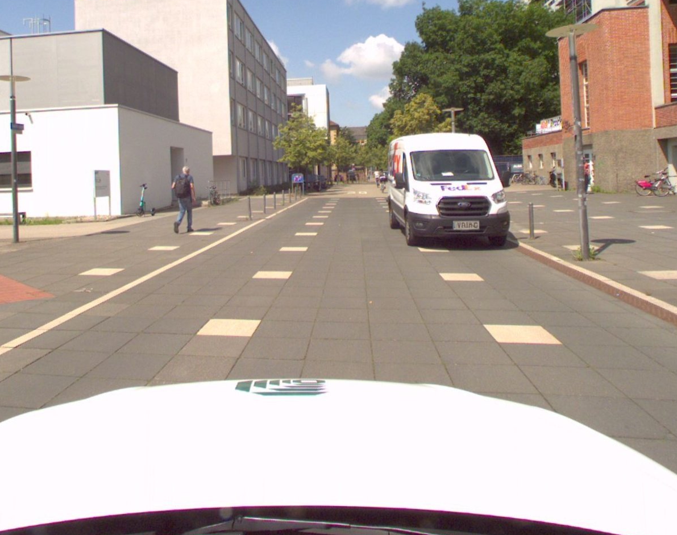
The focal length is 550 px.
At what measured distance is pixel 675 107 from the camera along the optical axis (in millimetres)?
26235

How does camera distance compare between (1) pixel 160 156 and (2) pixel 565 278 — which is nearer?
(2) pixel 565 278

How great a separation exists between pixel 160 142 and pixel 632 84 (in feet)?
75.7

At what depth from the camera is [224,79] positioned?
38.5 meters

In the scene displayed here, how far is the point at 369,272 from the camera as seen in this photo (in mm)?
8700

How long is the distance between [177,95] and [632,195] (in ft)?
81.4

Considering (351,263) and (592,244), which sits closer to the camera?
(351,263)

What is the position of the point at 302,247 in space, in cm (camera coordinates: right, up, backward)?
(-81, 44, -1143)

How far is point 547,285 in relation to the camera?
779 cm

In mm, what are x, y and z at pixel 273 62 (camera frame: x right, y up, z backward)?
(-7662, 22974, -59760)

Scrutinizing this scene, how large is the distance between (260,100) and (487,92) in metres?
23.0

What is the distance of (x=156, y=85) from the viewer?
28435mm

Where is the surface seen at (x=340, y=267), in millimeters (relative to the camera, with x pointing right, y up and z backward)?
(-29, 30, -9098)

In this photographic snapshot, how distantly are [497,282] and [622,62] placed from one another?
2479cm

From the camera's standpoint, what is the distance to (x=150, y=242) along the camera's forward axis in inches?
485

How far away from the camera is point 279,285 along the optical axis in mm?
7671

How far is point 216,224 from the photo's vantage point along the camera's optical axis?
16.5 metres

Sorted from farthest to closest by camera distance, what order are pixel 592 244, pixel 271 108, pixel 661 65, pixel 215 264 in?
pixel 271 108 > pixel 661 65 > pixel 592 244 > pixel 215 264

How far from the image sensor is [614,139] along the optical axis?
2808 centimetres

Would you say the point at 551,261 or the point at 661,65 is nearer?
the point at 551,261

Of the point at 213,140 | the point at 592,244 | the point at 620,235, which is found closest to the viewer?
the point at 592,244

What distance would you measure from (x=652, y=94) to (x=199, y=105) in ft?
92.0

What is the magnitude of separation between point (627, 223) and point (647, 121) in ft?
53.2
